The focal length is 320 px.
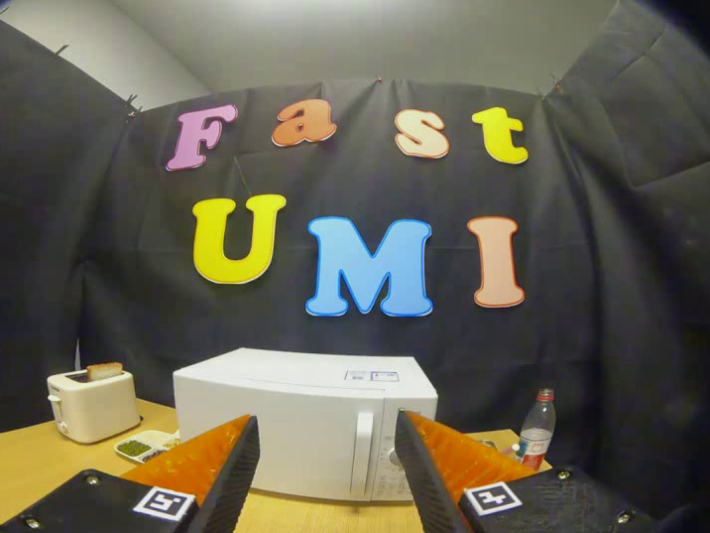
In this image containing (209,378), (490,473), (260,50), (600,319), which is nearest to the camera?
(490,473)

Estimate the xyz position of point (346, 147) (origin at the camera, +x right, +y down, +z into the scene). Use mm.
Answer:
(-21, -440, 983)

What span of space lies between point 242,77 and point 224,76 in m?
0.162

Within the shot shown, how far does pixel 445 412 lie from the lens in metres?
0.757

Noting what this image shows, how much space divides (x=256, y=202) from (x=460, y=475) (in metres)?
0.966

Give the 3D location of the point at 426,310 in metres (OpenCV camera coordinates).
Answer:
(0.191, 0.129, 0.837)

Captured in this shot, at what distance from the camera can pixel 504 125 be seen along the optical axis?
100.4 centimetres

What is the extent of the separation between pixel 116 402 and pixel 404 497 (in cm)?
62.9

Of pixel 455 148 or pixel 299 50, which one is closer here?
pixel 455 148

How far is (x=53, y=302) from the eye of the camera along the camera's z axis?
2.321 ft

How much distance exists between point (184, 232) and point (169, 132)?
54.7cm

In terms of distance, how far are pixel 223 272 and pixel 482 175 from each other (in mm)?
867

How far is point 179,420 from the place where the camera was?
0.394 m

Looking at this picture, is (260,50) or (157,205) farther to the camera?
(260,50)

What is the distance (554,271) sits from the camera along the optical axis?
33.11 inches

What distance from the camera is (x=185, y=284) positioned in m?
0.876

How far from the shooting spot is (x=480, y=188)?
94.0 centimetres

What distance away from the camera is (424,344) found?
814mm

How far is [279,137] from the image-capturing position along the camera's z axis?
39.85 inches

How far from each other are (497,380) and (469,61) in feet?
7.822

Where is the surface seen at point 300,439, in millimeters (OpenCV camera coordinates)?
(-70, 269, 380)

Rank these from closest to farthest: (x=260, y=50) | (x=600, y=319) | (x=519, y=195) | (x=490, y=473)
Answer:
(x=490, y=473) → (x=600, y=319) → (x=519, y=195) → (x=260, y=50)

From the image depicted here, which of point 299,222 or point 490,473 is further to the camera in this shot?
point 299,222
